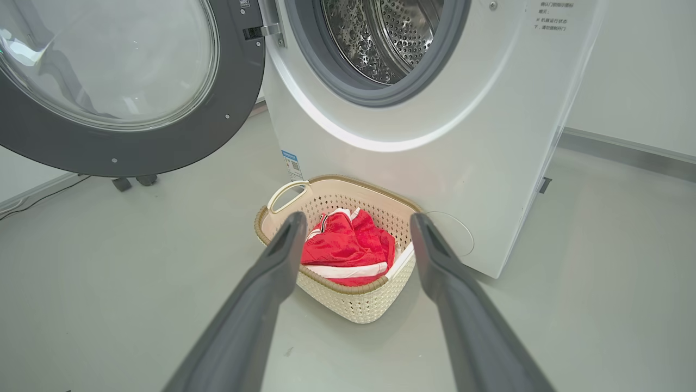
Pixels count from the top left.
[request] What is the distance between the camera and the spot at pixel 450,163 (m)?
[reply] 0.43
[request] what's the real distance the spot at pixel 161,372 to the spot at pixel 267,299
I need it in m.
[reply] 0.55
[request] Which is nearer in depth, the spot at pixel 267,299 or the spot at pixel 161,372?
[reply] spot at pixel 267,299
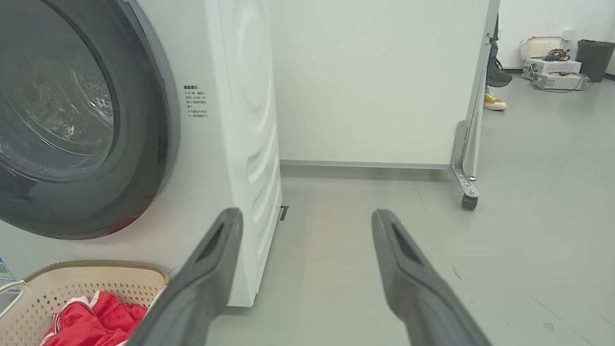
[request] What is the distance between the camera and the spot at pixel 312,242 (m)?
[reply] 0.91
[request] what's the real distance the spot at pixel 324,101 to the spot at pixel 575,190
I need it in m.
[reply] 0.90
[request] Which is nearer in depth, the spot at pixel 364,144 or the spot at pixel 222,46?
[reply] spot at pixel 222,46
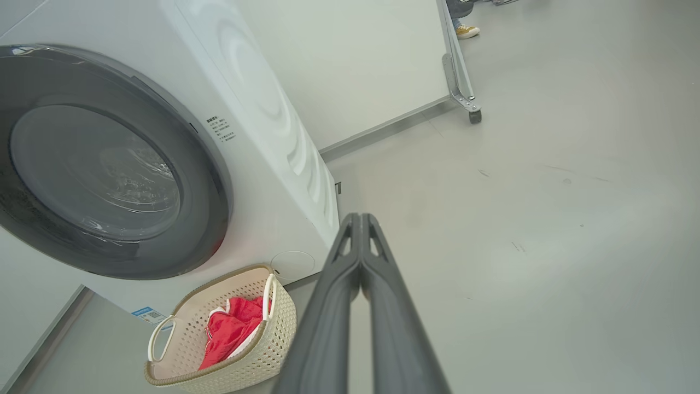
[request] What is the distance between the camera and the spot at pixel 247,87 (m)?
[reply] 0.56
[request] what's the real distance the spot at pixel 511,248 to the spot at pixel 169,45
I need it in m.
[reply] 0.72
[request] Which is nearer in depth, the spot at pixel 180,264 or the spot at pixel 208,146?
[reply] spot at pixel 208,146
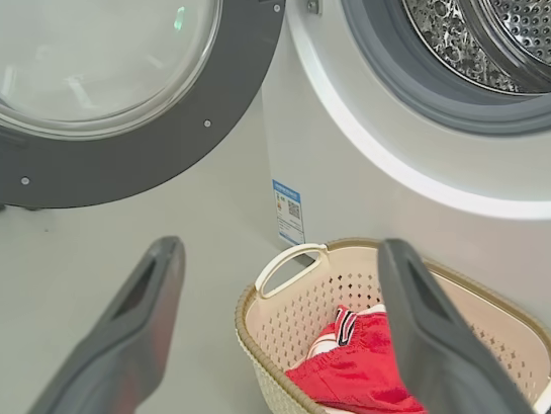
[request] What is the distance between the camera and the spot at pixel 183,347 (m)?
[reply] 0.69
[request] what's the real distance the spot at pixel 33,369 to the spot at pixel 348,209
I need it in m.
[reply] 0.49
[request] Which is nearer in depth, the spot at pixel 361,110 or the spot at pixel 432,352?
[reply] spot at pixel 432,352
